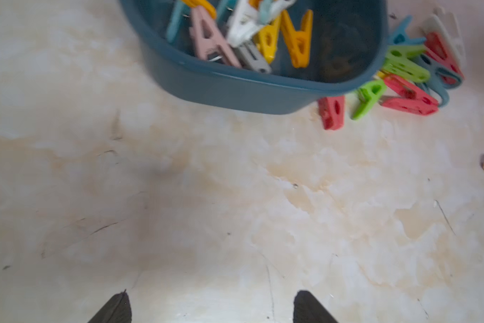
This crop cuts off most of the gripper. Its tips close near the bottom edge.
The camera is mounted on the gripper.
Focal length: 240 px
<question>how much up/down does the arm need to go, in the gripper frame, to face the dark teal storage box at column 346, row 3 straight on
In inches, please. A rough figure will do.</question>
<answer>up 5</answer>
<question>distance gripper fingertips→the pale teal A-shaped plastic clothespin at column 398, row 37 in inches? A rough figure will do.</question>
<answer>12</answer>
<question>How far is it, along the gripper's heading, from the fingertips to the dark teal storage box in inches? A rough figure will do.</question>
<answer>6</answer>
<question>Quick check: fingertips to the white clothespin at column 443, row 23, along the approach axis, how far in inches? A rough figure will do.</question>
<answer>9</answer>
